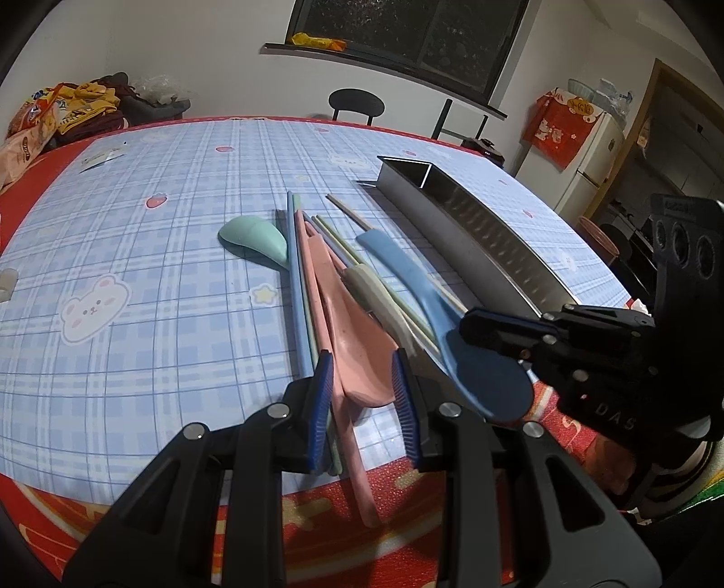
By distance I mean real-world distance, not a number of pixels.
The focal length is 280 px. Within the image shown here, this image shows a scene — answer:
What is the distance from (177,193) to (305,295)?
7.96 inches

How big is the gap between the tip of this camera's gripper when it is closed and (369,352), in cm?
2.6

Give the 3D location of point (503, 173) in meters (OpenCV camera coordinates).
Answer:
(0.405, -0.333, 0.675)

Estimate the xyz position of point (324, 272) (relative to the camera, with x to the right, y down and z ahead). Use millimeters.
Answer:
(-25, -12, 182)

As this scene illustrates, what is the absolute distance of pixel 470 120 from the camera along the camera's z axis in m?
1.44

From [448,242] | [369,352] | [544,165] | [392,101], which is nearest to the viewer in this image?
[369,352]

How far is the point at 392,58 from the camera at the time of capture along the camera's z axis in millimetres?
1111

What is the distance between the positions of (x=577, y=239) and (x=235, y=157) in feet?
2.33

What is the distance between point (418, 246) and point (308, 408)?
0.22m

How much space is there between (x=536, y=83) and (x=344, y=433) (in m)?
2.30

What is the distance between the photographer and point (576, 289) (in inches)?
12.92

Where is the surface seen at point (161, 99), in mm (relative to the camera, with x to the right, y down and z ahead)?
(-700, -666, 605)

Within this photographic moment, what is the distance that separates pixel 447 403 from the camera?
3.11 inches

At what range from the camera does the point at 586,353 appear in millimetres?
95

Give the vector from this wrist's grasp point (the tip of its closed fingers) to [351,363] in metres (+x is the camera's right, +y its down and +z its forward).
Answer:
(-0.005, 0.006, 0.019)

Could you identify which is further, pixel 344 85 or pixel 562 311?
pixel 344 85

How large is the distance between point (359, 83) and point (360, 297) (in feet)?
4.49

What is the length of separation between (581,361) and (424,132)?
5.486ft

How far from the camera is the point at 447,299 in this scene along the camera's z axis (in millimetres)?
151

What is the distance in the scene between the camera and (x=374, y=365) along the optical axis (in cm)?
15.0

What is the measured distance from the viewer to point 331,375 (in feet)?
0.37

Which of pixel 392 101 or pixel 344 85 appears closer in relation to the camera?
pixel 344 85

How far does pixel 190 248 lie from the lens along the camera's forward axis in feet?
0.62

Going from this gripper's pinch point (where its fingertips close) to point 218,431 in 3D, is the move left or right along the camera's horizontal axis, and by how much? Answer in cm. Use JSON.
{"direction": "left", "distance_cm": 4.3}

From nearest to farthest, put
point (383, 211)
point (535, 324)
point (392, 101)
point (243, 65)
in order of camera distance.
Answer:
1. point (535, 324)
2. point (383, 211)
3. point (243, 65)
4. point (392, 101)

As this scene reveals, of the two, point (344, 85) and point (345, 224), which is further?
point (344, 85)

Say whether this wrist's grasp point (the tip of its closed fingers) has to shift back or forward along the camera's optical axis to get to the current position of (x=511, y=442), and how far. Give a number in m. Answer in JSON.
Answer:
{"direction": "back", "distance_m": 0.065}
